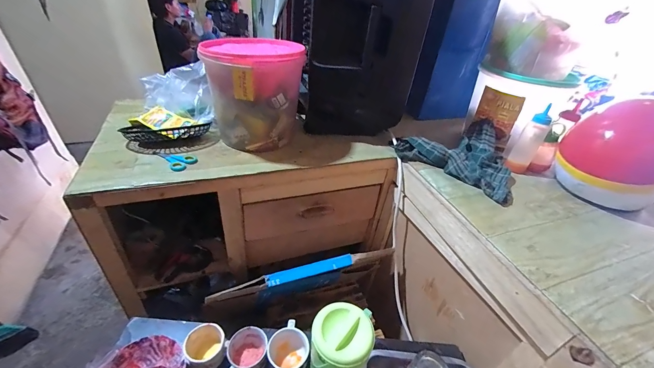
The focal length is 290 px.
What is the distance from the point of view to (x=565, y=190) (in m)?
0.778

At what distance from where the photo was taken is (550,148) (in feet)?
2.612

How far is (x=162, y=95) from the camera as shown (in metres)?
0.842

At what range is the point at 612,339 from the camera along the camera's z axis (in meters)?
0.433

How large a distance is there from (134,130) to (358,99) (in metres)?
0.601

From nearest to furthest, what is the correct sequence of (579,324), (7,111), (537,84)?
1. (579,324)
2. (537,84)
3. (7,111)

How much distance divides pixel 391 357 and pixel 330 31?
0.787m

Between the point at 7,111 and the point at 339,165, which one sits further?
the point at 7,111

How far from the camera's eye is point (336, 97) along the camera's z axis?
782 mm

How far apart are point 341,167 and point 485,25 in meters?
0.773

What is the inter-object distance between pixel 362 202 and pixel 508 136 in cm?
46.9

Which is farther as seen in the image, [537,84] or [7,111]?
[7,111]

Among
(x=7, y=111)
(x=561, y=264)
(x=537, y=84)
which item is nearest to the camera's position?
(x=561, y=264)

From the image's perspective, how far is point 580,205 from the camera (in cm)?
71.7

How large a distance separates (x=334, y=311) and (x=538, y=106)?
0.817 metres

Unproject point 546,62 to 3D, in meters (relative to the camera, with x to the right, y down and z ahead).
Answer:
(0.573, -0.317, 0.750)

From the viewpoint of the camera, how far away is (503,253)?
0.562 metres

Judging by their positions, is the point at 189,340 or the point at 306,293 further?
the point at 306,293

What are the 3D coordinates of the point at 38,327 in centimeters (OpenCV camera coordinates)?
(-142.3, 70.9, 141.5)

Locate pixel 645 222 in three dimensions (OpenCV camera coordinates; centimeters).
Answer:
(78.7, 9.5, 71.0)

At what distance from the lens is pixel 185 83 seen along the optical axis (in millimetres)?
777

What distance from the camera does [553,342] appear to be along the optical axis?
0.472 meters

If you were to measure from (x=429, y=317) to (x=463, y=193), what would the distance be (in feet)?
1.196
